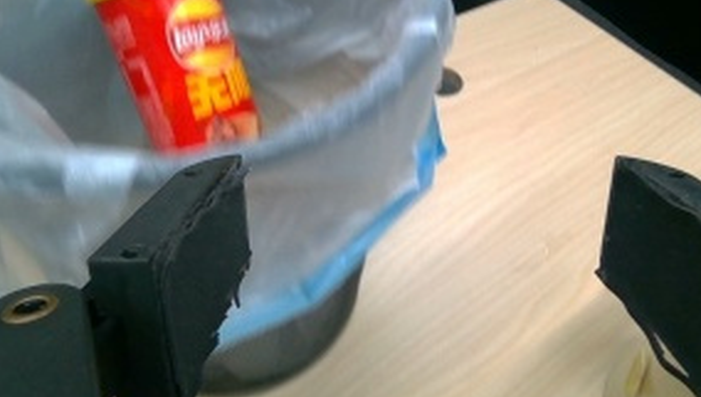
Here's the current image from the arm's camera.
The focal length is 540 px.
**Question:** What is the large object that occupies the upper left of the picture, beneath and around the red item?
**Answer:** It is a bin lined with a plastic bag.

**Question:** Quick one: pixel x=672, y=250 or pixel x=369, y=223, which is farther out from the camera?
**Answer:** pixel x=369, y=223

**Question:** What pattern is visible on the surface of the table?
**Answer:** The table has a light wood-grain pattern.

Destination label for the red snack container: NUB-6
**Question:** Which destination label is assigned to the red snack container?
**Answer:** NUB-6

**Question:** Camera-to-pixel x=72, y=346 range? Give it in centimetres.
**Answer:** 6.1

**Question:** the depth at the snack can located at x=178, y=55? Give it in centimetres.
**Answer:** 28.0

**Question:** Tell me if pixel x=119, y=176 is beyond 40 centimeters from the camera.
**Answer:** no

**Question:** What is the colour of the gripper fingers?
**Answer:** The gripper fingers are black.

